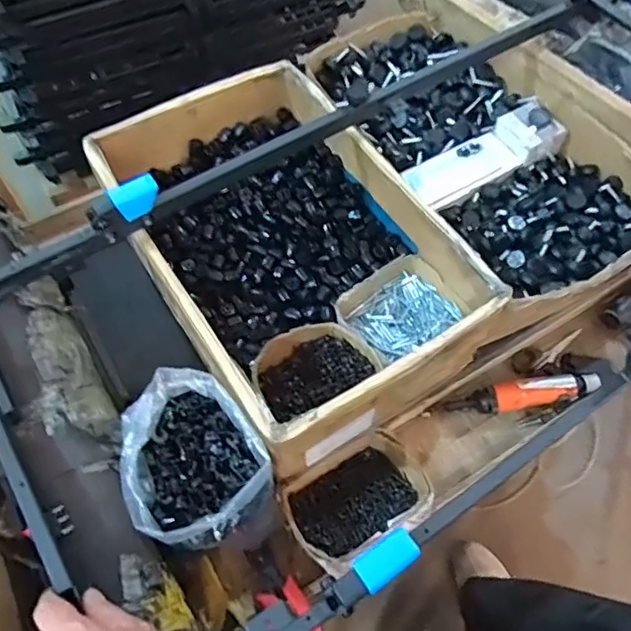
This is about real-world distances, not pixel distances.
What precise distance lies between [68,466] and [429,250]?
0.53m

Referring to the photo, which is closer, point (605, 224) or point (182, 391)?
point (182, 391)

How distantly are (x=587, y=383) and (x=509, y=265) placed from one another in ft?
0.66

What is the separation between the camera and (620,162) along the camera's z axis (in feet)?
2.85

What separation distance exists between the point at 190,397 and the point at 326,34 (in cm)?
157.4

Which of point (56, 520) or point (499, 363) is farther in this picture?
point (499, 363)

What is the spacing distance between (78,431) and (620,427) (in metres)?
1.33

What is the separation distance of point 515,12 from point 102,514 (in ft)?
3.53

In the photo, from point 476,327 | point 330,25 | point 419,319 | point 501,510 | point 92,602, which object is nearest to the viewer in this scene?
point 92,602

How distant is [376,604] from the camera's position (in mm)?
1302

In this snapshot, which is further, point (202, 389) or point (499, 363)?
point (499, 363)

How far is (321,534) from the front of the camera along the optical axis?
2.262 feet

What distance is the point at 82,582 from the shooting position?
49.8cm

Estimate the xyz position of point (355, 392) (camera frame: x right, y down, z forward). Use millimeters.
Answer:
(44, 84, 615)

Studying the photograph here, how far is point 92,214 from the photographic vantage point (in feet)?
2.11

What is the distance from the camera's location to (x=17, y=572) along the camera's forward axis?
54.7 centimetres

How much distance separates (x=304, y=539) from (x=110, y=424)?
0.26 meters

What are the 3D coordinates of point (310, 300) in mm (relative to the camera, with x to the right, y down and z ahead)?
(-7, -22, 836)

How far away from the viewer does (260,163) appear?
891 millimetres

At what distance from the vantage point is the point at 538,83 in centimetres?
93.3

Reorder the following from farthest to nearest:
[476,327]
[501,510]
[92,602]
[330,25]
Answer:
1. [330,25]
2. [501,510]
3. [476,327]
4. [92,602]

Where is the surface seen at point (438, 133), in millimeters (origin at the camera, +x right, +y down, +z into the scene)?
(209, -309, 958)

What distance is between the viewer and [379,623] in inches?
50.70
